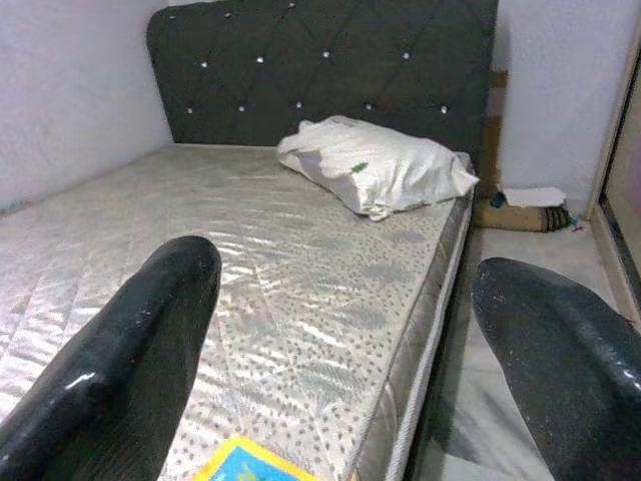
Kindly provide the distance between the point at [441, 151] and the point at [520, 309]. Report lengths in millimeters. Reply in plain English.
A string stretched from the point at [441, 151] to the point at [520, 309] would measure 1045 millimeters.

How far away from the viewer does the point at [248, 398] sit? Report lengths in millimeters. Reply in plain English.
Along the camera's viewing axis, the point at [248, 398] is 568 millimeters out.

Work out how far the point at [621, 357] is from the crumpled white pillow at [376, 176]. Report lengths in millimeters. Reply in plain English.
From the point at [621, 357] to the crumpled white pillow at [376, 176] it is 952 millimeters.

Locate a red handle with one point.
I don't see any red handle in this image.

